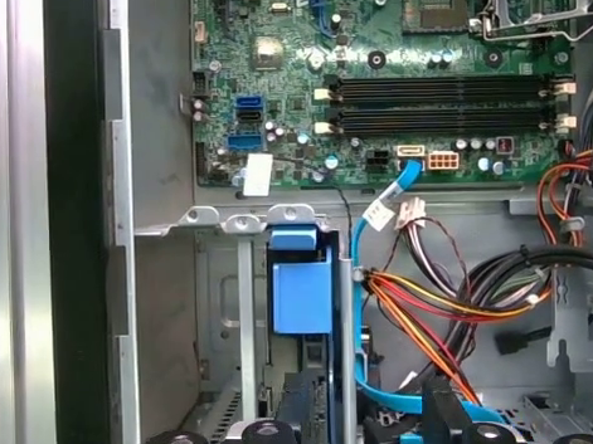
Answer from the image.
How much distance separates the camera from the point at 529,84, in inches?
11.9 in
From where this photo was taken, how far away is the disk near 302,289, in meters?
0.186 m
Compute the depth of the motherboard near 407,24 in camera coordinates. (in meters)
0.314 m
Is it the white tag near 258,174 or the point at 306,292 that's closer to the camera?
the point at 306,292
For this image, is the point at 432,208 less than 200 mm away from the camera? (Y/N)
N
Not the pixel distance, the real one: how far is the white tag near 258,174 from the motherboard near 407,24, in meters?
0.145 m
